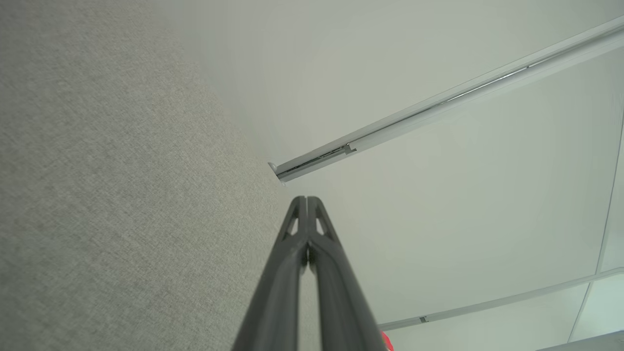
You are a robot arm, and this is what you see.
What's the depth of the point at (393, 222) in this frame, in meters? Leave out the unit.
0.905
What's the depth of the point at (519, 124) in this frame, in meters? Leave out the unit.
0.697
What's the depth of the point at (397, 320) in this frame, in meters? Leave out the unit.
1.243
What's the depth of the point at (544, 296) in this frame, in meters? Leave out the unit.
1.118
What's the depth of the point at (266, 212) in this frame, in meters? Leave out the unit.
0.353
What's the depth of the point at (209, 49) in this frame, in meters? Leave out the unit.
0.624
